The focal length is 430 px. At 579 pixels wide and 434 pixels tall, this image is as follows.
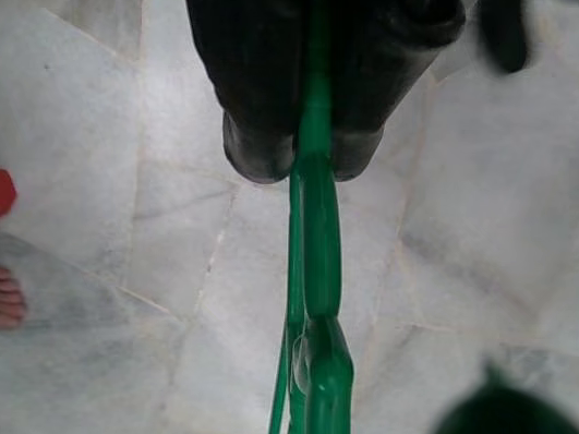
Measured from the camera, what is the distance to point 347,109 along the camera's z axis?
2.66 inches

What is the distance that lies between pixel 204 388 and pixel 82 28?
518 mm

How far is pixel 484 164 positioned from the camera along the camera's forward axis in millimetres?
630

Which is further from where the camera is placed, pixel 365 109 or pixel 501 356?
pixel 501 356

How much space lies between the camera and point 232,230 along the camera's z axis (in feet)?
2.006

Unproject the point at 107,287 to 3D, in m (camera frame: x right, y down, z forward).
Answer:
(-0.250, 0.097, 0.599)

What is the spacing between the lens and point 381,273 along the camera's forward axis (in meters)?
0.628

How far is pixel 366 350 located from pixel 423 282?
0.420 ft

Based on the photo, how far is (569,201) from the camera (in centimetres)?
64.7

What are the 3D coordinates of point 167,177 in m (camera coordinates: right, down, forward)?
(-0.168, -0.055, 0.596)

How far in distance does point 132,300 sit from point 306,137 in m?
0.593

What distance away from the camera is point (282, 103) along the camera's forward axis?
0.064m

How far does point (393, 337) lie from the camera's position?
63.3 centimetres

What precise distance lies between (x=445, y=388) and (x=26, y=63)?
73.7 cm

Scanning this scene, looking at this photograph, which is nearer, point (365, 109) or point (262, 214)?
point (365, 109)

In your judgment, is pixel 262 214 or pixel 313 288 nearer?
pixel 313 288

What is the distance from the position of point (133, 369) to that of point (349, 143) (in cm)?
61.9

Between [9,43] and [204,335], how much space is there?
467 mm

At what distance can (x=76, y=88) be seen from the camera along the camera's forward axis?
57.4cm

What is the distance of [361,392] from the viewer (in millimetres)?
630

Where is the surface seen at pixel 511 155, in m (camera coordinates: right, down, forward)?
(0.327, -0.091, 0.633)
